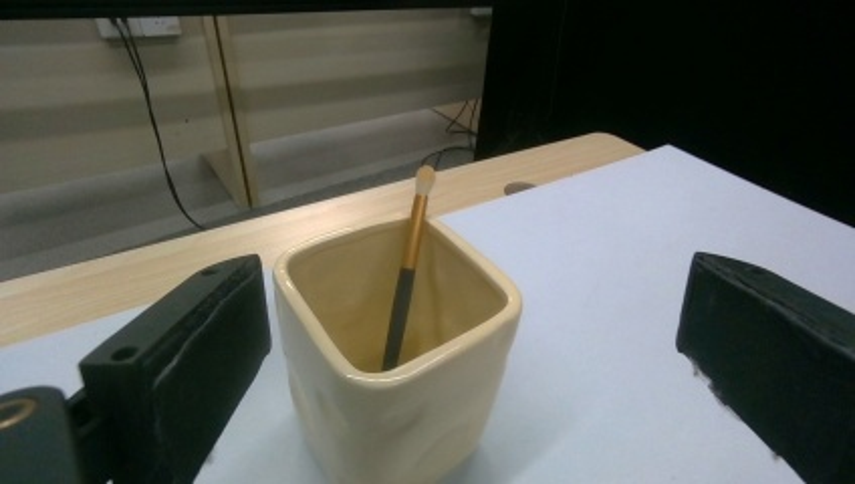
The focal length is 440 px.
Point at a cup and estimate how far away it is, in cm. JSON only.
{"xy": [394, 422], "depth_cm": 15.1}
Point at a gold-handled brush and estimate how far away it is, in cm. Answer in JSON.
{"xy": [426, 176], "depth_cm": 20.7}
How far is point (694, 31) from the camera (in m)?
1.017
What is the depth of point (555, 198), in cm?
45.8
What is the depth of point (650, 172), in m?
0.526
